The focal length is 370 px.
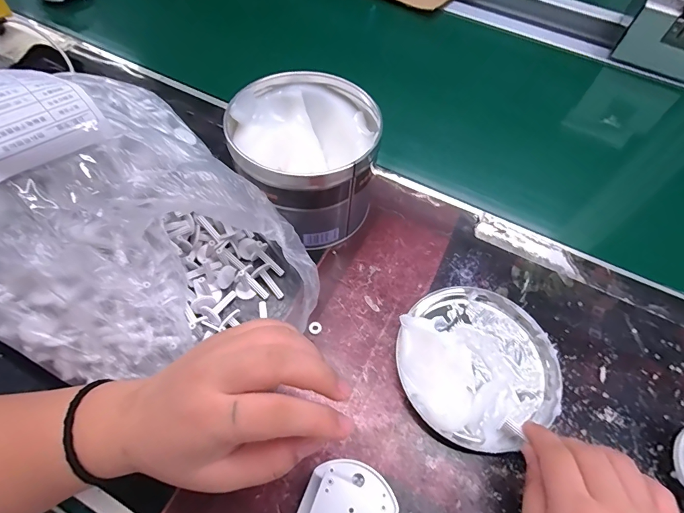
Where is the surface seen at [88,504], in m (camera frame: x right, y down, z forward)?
(-0.168, 0.164, 0.248)

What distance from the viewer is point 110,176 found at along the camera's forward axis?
0.841 ft

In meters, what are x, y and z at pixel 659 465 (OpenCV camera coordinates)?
(0.237, 0.156, 0.279)

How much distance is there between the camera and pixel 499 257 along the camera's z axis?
369 millimetres

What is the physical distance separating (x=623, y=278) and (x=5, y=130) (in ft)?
1.642

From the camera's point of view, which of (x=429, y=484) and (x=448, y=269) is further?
(x=448, y=269)

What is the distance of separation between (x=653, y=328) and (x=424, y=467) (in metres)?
0.249

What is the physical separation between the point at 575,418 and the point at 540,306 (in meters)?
0.095

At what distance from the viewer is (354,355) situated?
0.309m

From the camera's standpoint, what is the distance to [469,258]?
1.195 ft

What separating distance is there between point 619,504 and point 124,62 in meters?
0.683

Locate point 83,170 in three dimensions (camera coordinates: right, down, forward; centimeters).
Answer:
(-17.0, -5.6, 24.6)

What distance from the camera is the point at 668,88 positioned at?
22.79 inches

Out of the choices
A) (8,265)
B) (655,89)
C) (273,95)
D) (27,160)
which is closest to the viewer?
(27,160)

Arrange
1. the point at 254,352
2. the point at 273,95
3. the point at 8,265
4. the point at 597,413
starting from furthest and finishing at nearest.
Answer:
the point at 273,95 > the point at 597,413 > the point at 8,265 > the point at 254,352

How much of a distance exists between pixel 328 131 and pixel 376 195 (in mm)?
84

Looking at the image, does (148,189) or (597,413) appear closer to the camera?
(148,189)

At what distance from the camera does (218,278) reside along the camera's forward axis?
0.328m

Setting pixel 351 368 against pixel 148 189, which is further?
pixel 351 368

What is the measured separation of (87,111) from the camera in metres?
0.241

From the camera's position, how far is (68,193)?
0.240m

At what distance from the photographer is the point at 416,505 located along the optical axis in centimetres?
25.6

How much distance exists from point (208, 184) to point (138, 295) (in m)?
0.094
